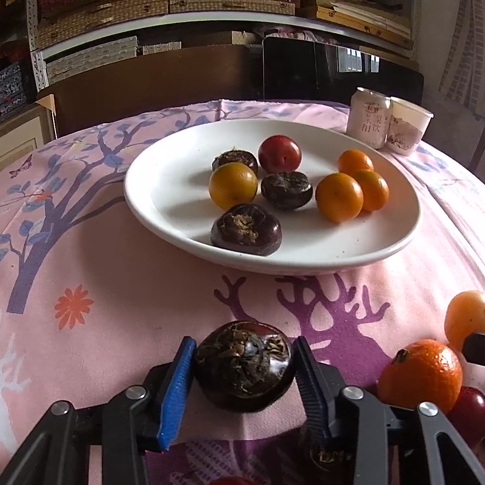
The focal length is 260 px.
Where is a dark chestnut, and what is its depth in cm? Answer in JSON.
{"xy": [243, 370], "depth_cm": 9.6}
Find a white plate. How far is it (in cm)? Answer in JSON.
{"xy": [167, 179], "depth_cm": 22.5}
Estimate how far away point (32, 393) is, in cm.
10.8
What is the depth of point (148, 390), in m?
0.08
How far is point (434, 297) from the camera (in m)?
0.16
